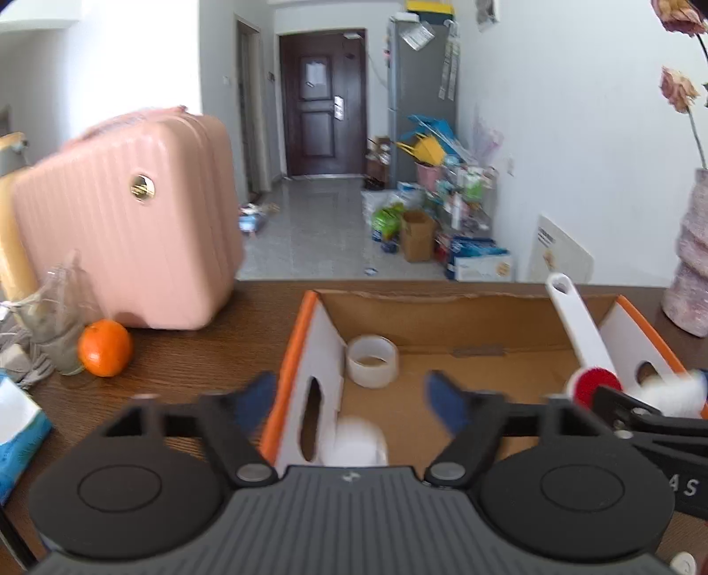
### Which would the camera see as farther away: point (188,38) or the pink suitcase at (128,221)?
Point (188,38)

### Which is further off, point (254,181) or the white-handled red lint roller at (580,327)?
Point (254,181)

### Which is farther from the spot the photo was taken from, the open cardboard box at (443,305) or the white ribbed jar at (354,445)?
The open cardboard box

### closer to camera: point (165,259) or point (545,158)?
Point (165,259)

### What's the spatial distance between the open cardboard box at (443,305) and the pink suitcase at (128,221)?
Approximately 315 mm

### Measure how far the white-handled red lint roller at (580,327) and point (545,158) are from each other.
Approximately 1261 mm

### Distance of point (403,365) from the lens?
Approximately 308 mm

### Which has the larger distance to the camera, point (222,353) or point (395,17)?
Point (395,17)

